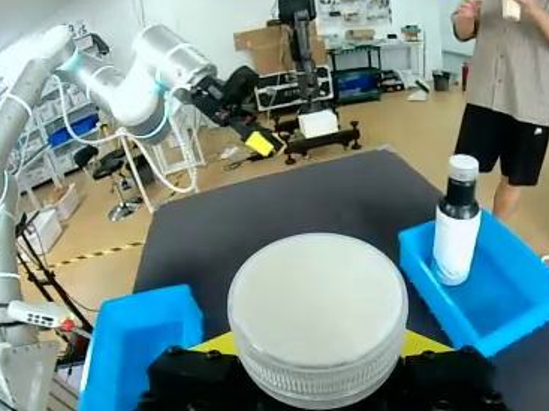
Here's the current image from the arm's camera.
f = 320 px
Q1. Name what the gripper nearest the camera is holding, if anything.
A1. A container with a round white lid.

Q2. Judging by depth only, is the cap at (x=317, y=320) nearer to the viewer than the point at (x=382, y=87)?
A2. yes

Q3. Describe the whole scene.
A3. A white-lidded container is held up close to the camera above a dark table, with a blue bin on either side. The bin on the right has a dark bottle with a white label and white cap in it. Behind the table are a silver-white robot arm, cluttered shelves and a person in black shorts.

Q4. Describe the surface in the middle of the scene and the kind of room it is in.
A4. It is a dark tabletop in a lab or workshop with a tan floor.

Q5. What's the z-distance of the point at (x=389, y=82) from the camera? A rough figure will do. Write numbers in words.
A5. four hundred five centimetres

